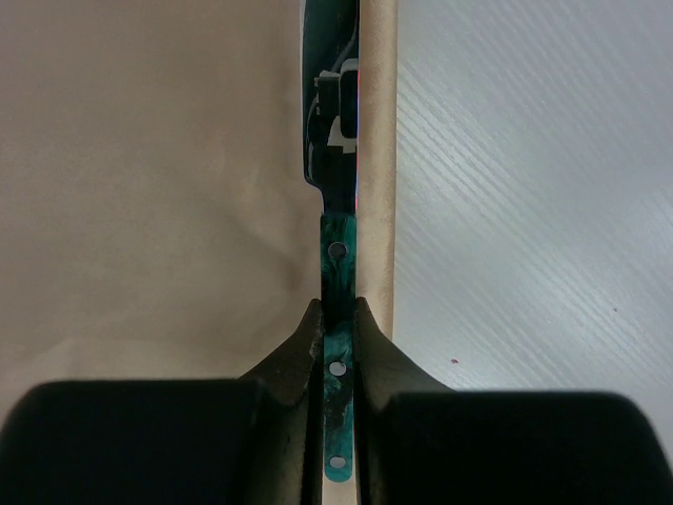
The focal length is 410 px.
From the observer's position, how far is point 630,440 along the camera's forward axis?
3.1 centimetres

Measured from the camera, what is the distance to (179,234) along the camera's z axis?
0.480 ft

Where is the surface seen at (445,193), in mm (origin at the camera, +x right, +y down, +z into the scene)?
(40, -24, 159)

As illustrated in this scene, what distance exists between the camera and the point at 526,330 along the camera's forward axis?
0.618ft

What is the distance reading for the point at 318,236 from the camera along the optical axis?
15.5 centimetres

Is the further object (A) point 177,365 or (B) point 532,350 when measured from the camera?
(B) point 532,350

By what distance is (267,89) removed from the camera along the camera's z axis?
0.136m

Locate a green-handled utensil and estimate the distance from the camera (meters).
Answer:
(337,253), 0.136 meters

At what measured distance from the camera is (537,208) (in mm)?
169

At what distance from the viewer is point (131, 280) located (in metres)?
0.149

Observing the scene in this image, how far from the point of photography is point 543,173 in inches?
6.45

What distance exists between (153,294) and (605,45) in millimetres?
192

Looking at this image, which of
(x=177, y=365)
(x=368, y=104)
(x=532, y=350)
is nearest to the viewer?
(x=368, y=104)

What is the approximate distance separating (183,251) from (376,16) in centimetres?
10.4

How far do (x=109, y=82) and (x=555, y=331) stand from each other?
0.673 ft

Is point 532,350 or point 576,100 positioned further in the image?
point 532,350

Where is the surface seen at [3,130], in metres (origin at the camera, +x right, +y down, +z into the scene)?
(-0.105, -0.038, 0.126)

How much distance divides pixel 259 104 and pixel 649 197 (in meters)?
0.168
